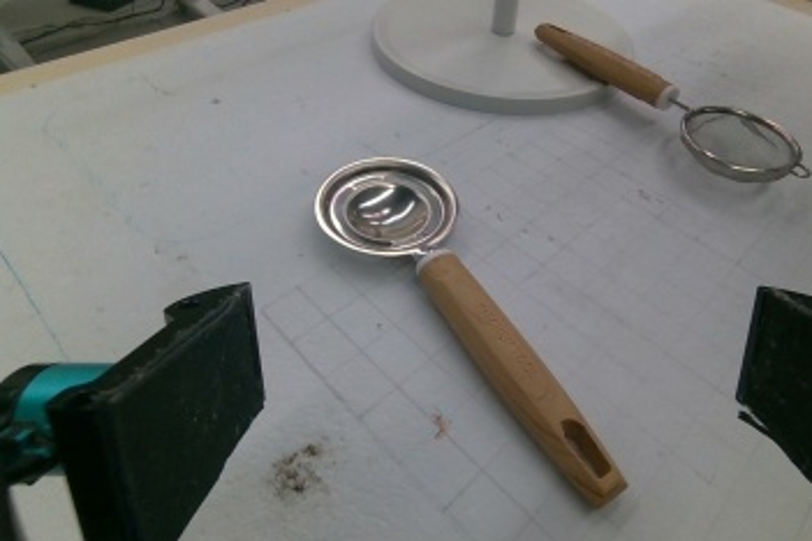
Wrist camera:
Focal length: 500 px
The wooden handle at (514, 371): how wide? roughly 0.021 m
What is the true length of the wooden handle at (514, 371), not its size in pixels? roughly 0.121 m
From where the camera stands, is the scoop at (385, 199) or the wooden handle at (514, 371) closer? the wooden handle
